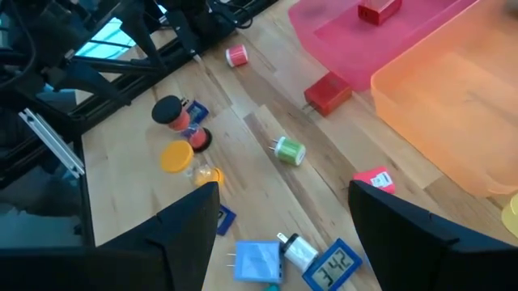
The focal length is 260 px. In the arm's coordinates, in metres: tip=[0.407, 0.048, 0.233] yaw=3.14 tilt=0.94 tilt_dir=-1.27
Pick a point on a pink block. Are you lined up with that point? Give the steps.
Pink block: at (375, 177)
Spot straight below the gripper: (351, 256)
Offset right in the picture: about 0.042 m
Offset up in the picture: about 0.081 m
Picture right, in the arm's axes = (cos(yaw), sin(yaw)) = (cos(3.14), sin(3.14)) = (-1.000, 0.002)
Picture up, in the arm's axes = (-sin(yaw), cos(yaw)) = (-0.002, -1.000)
Move = offset right * picture right + offset up * picture up = 0.042 * (-1.000, 0.002) + 0.081 * (-0.002, -1.000) = (-0.042, -0.081) m
Target = tip + move = (0.407, 0.048) + (-0.042, -0.081) = (0.365, -0.033) m
Length of the move = sqrt((-0.042)^2 + (-0.081)^2) = 0.091 m
Lined up (within 0.02 m)? 0.091 >= 0.02, so no
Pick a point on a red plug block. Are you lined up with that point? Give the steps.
Red plug block: at (329, 91)
Spot straight below the gripper: (351, 256)
Offset right in the picture: about 0.007 m (measured parallel to the ground, though from here the point appears left of the landing spot)
Offset up in the picture: about 0.223 m
Picture right, in the arm's axes = (cos(yaw), sin(yaw)) = (cos(3.14), sin(3.14)) = (-1.000, 0.002)
Picture up, in the arm's axes = (-sin(yaw), cos(yaw)) = (-0.002, -1.000)
Move = offset right * picture right + offset up * picture up = 0.007 * (-1.000, 0.002) + 0.223 * (-0.002, -1.000) = (-0.007, -0.223) m
Target = tip + move = (0.407, 0.048) + (-0.007, -0.223) = (0.400, -0.175) m
Length of the move = sqrt((-0.007)^2 + (-0.223)^2) = 0.223 m
Lined up (within 0.02 m)? 0.223 >= 0.02, so no
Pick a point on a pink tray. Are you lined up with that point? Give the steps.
Pink tray: at (353, 45)
Spot straight below the gripper: (351, 256)
Offset right in the picture: about 0.055 m
Offset up in the picture: about 0.331 m
Picture right, in the arm's axes = (cos(yaw), sin(yaw)) = (cos(3.14), sin(3.14)) = (-1.000, 0.002)
Picture up, in the arm's axes = (-sin(yaw), cos(yaw)) = (-0.002, -1.000)
Move = offset right * picture right + offset up * picture up = 0.055 * (-1.000, 0.002) + 0.331 * (-0.002, -1.000) = (-0.056, -0.331) m
Target = tip + move = (0.407, 0.048) + (-0.056, -0.331) = (0.351, -0.283) m
Length of the move = sqrt((-0.056)^2 + (-0.331)^2) = 0.336 m
Lined up (within 0.02 m)? 0.336 >= 0.02, so no
